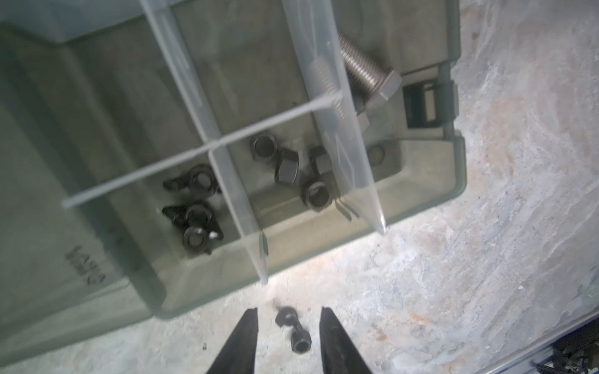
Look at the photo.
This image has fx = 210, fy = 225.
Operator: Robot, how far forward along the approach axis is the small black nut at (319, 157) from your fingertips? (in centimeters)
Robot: 7.4cm more.
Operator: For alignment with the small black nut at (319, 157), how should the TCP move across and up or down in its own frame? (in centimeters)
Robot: Go 2.1cm right and 4.8cm up.
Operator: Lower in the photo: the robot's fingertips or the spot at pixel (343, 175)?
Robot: In the photo, the robot's fingertips appear lower than the spot at pixel (343, 175).
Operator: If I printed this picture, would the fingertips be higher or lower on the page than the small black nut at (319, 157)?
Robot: In the picture, the fingertips appear lower than the small black nut at (319, 157).
